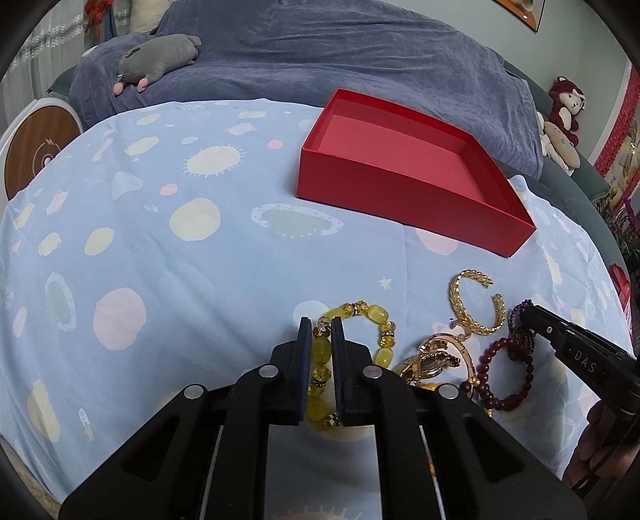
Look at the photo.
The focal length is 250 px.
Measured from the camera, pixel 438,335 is 0.146 m away.
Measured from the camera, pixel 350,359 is 0.083 m away.
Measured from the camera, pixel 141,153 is 0.235 m away.
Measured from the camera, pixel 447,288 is 0.179 m away.
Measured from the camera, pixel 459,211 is 0.189 m away.
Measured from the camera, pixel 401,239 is 0.203 m away.
